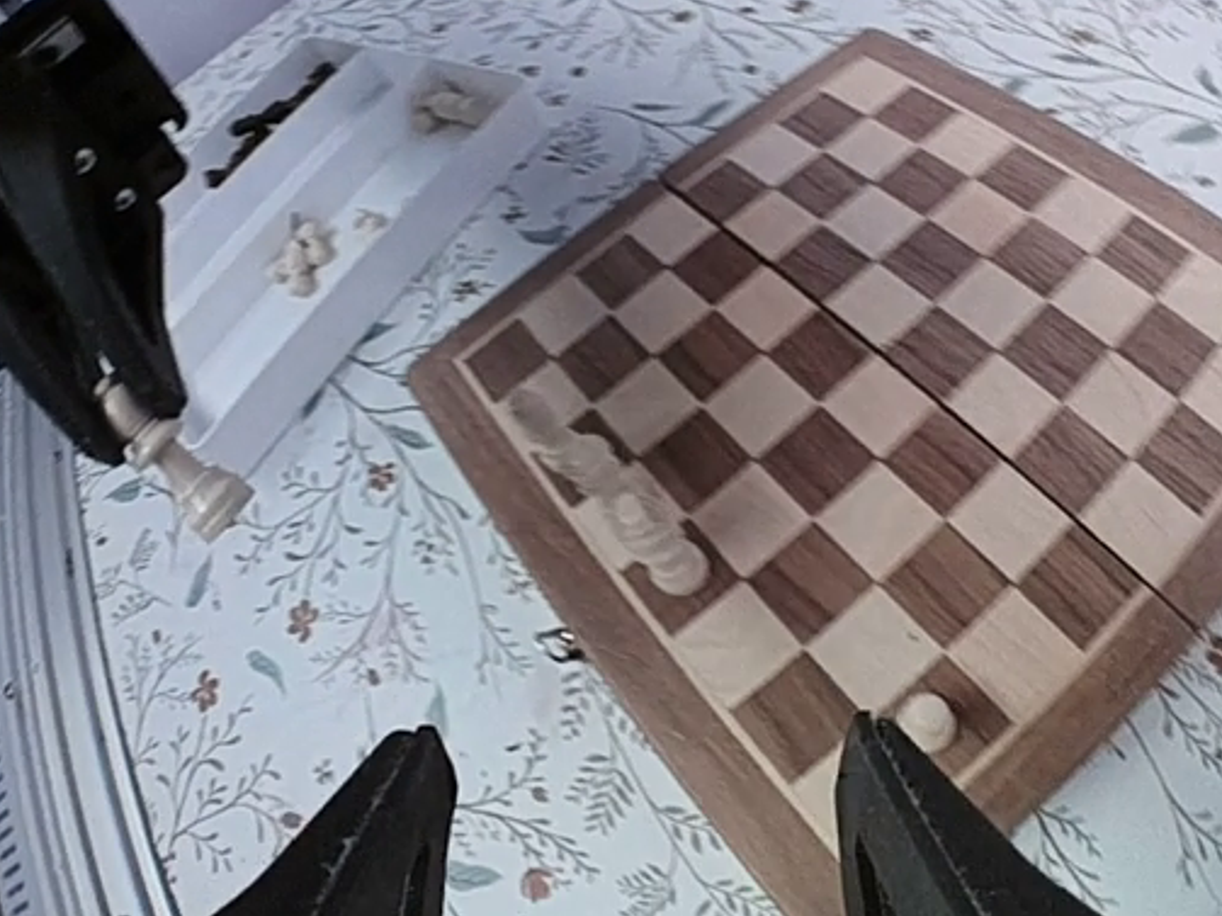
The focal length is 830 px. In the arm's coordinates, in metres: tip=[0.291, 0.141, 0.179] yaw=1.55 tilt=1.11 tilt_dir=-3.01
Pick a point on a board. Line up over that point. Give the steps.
Board: pixel (977, 409)
Where the gripper would land: (788, 820)
Offset right in the image ≈ 0.077 m
Offset up in the image ≈ 0.123 m
Image right, in the arm's axes = (cos(yaw), sin(yaw)) = (cos(1.55), sin(1.55)) = (0.021, 1.000)
Image up, in the arm's axes = (-sin(yaw), cos(yaw)) = (-1.000, 0.021)
Move = offset right * image right + offset up * image up = 0.077 * (0.021, 1.000) + 0.123 * (-1.000, 0.021) = (-0.121, 0.080) m
New position = tip + move = (0.291, 0.141) + (-0.121, 0.080) = (0.170, 0.221) m
Distance to move = sqrt((-0.121)^2 + 0.080^2) = 0.145 m
Lined up before moving (within 0.02 m)? 0.145 >= 0.02, so no
